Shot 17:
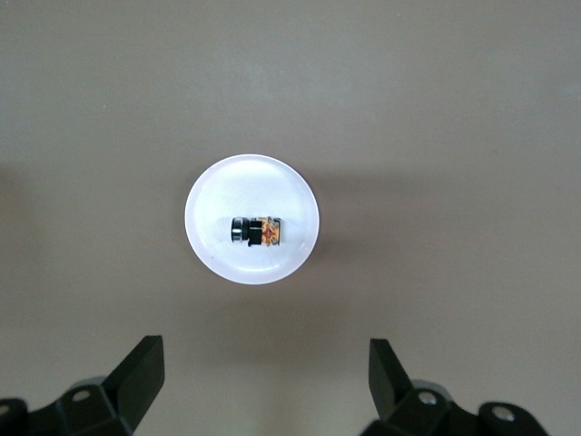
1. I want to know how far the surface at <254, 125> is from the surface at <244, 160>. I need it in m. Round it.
0.05
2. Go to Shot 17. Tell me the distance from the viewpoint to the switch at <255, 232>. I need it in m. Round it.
0.48
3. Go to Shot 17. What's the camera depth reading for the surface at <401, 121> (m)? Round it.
0.46
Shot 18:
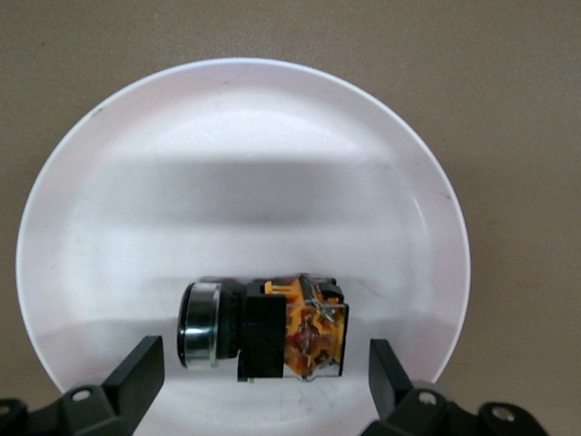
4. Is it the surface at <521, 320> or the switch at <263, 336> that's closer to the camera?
switch at <263, 336>
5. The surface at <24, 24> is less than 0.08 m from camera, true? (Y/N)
N.
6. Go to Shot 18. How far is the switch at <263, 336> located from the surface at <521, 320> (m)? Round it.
0.13
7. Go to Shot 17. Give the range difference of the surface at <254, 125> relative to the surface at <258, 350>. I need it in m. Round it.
-0.08
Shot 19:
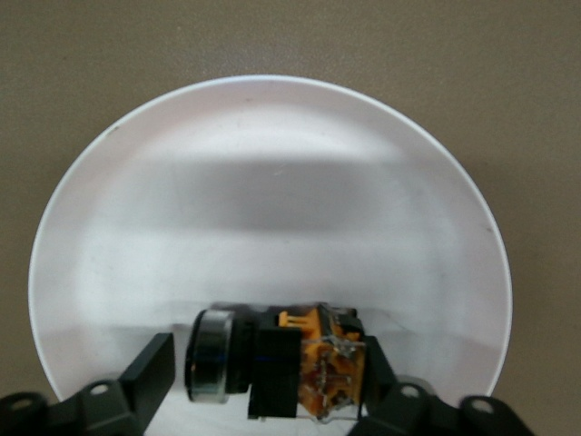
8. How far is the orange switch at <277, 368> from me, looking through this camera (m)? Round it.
0.13
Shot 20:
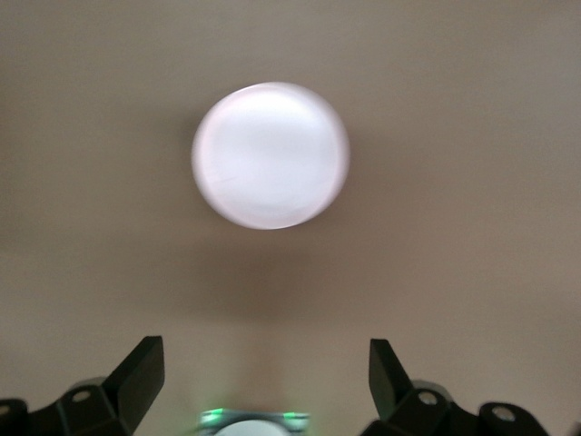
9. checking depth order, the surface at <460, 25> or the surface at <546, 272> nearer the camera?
surface at <460, 25>
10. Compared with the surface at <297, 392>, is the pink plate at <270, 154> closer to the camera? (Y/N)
Y.
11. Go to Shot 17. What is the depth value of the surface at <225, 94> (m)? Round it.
0.46
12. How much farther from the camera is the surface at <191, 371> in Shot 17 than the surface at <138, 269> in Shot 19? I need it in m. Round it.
0.41
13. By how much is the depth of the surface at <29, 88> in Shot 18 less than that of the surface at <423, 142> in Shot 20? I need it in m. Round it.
0.32
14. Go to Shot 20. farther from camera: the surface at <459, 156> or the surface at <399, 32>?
surface at <459, 156>
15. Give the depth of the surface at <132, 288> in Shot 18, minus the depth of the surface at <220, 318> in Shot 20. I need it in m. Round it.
-0.38
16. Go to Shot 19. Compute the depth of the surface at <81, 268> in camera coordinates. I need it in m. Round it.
0.14
